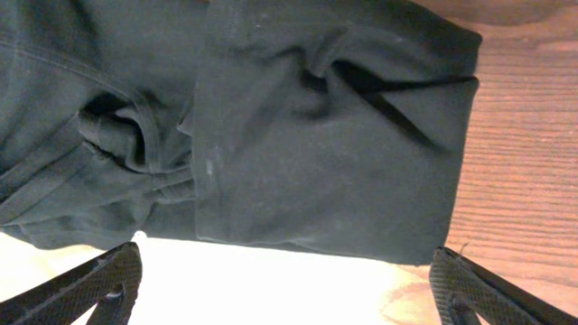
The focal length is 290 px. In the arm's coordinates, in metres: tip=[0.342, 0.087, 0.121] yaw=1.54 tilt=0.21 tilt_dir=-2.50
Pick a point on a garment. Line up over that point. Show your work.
Garment: at (241, 122)
Going straight down, the gripper lands at: (307, 169)
Error right in the picture ≈ -0.046 m
Error up in the picture ≈ 0.031 m
Picture right, in the arm's axes = (cos(yaw), sin(yaw)) = (cos(1.54), sin(1.54)) = (0.031, 1.000)
Picture up, in the arm's axes = (-sin(yaw), cos(yaw)) = (-1.000, 0.031)
Move = error right × picture right + error up × picture up = -0.046 × (0.031, 1.000) + 0.031 × (-1.000, 0.031) = (-0.032, -0.045) m
New position = tip + move = (0.342, 0.087) + (-0.032, -0.045) = (0.310, 0.042) m
Distance to move = √((-0.032)² + (-0.045)²) = 0.055 m
Already lined up (within 0.02 m)? 0.055 ≥ 0.02, so no
